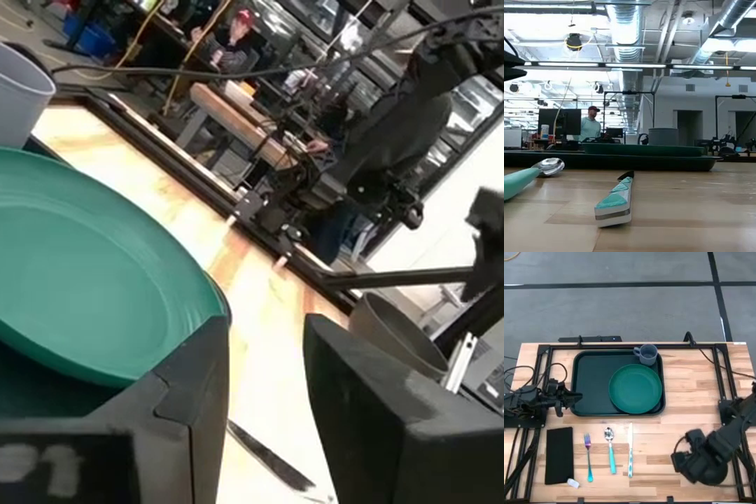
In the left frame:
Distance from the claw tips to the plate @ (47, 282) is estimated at 28 cm.
